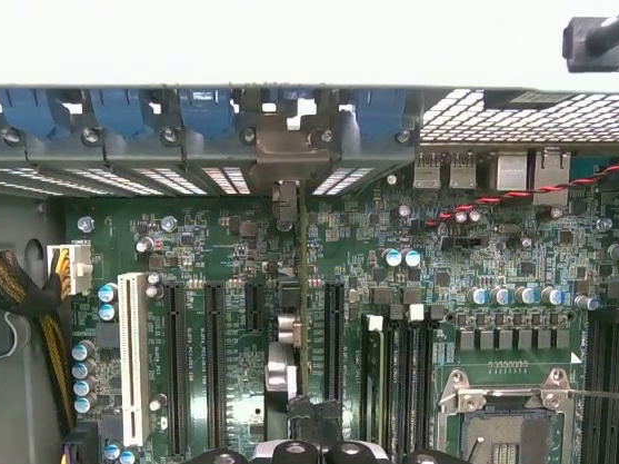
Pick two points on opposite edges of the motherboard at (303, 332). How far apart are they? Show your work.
Physical size: about 27.4 cm
Endpoints: (72, 328), (587, 338)
Size in pixels = sqrt((587 - 72)^2 + (338 - 328)^2) = 515 px
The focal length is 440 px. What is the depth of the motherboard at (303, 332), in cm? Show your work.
Depth = focal length * physical size / size in pixels = 440 * 27.4 / 515 = 23.4 cm
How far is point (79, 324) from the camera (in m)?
0.224
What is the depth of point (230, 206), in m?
0.223
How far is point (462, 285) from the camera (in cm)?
23.1
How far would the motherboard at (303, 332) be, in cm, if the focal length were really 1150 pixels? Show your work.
Depth = focal length * physical size / size in pixels = 1150 * 27.4 / 515 = 61.2 cm
